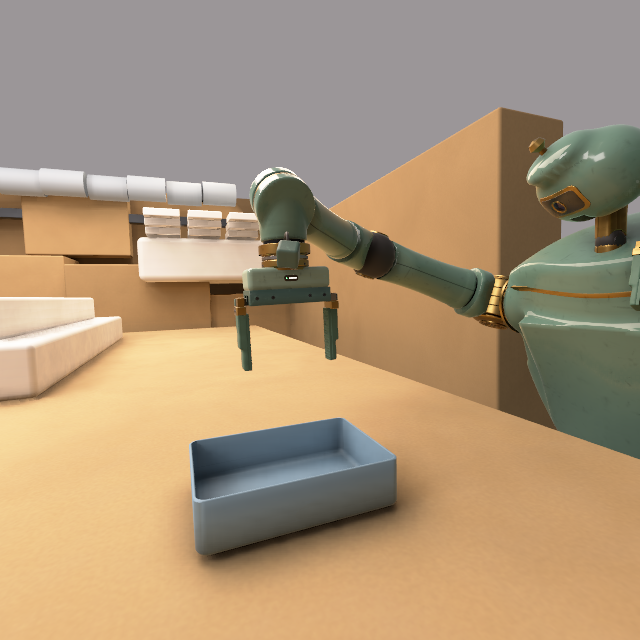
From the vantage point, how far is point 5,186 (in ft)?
8.149

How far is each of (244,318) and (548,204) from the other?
495mm

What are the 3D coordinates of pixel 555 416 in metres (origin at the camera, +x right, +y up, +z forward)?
(0.468, -0.192, 0.717)

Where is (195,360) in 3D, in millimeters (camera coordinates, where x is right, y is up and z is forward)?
(-448, -146, 1297)

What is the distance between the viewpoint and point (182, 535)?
34.1cm

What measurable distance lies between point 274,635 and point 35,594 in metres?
0.192

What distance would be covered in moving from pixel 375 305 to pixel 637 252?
1.273 m

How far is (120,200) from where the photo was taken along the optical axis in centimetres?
278.7

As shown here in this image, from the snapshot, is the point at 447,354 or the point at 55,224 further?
the point at 55,224

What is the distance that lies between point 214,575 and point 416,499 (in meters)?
0.214

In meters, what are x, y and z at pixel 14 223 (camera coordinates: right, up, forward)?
(-2.358, 0.745, 2.784)

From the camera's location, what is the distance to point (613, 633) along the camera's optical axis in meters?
0.233

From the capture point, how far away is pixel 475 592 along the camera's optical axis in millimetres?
267

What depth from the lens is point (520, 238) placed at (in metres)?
1.088

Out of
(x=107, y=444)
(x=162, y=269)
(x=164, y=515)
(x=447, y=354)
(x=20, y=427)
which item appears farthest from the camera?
(x=162, y=269)

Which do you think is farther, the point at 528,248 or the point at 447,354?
the point at 447,354

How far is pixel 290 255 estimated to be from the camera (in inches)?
15.53

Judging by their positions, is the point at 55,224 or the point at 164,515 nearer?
the point at 164,515

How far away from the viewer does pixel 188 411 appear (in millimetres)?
714

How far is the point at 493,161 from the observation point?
1062 millimetres

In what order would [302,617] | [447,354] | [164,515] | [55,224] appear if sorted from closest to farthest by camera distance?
[302,617] < [164,515] < [447,354] < [55,224]

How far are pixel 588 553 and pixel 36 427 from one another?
0.810m

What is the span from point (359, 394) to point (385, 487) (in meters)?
0.439
